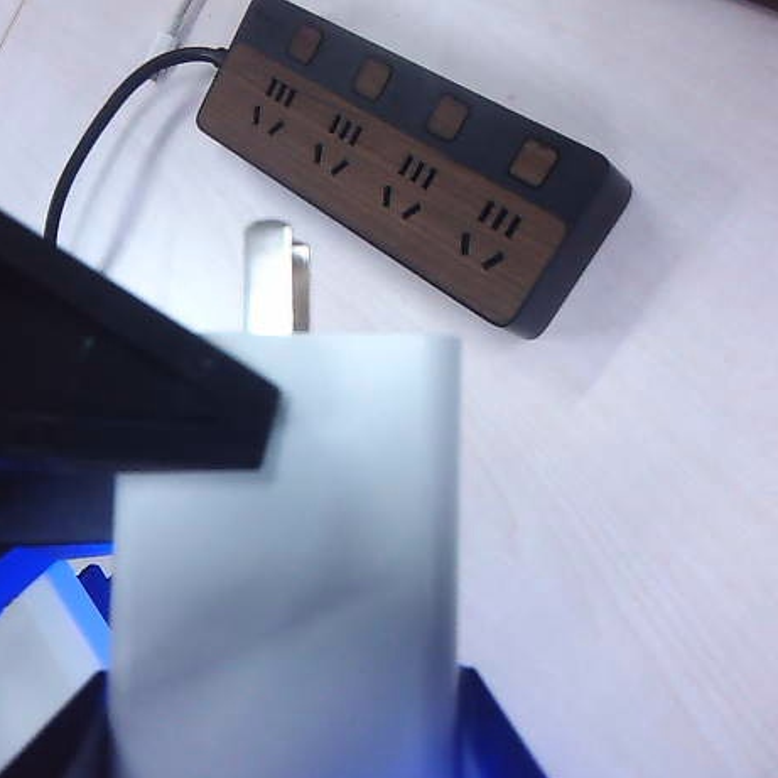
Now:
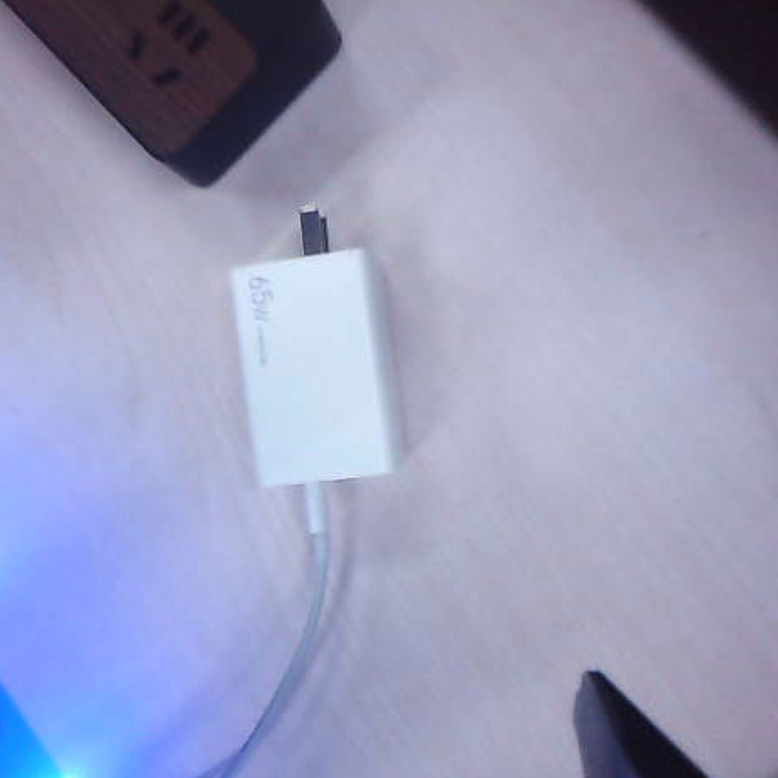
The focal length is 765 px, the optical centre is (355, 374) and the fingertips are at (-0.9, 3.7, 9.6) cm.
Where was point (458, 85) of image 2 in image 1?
[753, 197]
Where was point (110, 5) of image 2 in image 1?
[439, 218]
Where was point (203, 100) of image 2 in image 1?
[525, 270]
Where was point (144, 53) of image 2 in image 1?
[471, 247]
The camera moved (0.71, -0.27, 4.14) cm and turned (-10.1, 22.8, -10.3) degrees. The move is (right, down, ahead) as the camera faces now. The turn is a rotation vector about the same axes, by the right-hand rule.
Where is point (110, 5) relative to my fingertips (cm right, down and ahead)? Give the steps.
Same point in image 1: (439, 218)
Lens distortion: small
With the camera's turn undone = (439, 218) rotated by (10.1, -22.8, 10.3) degrees = (168, 53)
Disparity in x = 168 - 110 = 58 px
Pixels from centre = 168 - 355 = -187 px
Depth = (focal length * move right - pixels from centre * move ahead) / disparity = (765 * 0.71 - (-187) * 4.14) / 58 = (543.15 - (-774.18)) / 58 = 1317.33 / 58 = 22.7 cm
Right of the camera = (x - centre x) * depth / focal length = (110 - 355) * 22.7 / 765 = -7.3 cm
Down from the camera = (y - centre y) * depth / focal length = (5 - 374) * 22.7 / 765 = -10.9 cm
From the fingertips = (right, down, depth) - fingertips = (-7.3, -10.9, 22.7) - (-0.9, 3.7, 9.6) = (-6.4, -14.6, 13.1) cm
Between the fingers? no
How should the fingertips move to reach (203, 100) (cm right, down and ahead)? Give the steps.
Same point in image 1: (525, 270)
Lens distortion: small
With the camera's turn undone = (525, 270) rotated by (10.1, -22.8, 10.3) degrees = (247, 135)
Disparity in x = 247 - 203 = 44 px
Pixels from centre = 247 - 355 = -108 px
Depth = (focal length * move right - pixels from centre * move ahead) / disparity = (765 * 0.71 - (-108) * 4.14) / 44 = (543.15 - (-447.12)) / 44 = 990.27 / 44 = 22.5 cm
Right of the camera = (x - centre x) * depth / focal length = (203 - 355) * 22.5 / 765 = -4.5 cm
Down from the camera = (y - centre y) * depth / focal length = (100 - 374) * 22.5 / 765 = -8.1 cm
From the fingertips = (right, down, depth) - fingertips = (-4.5, -8.1, 22.5) - (-0.9, 3.7, 9.6) = (-3.6, -11.8, 12.9) cm
Between the fingers? no
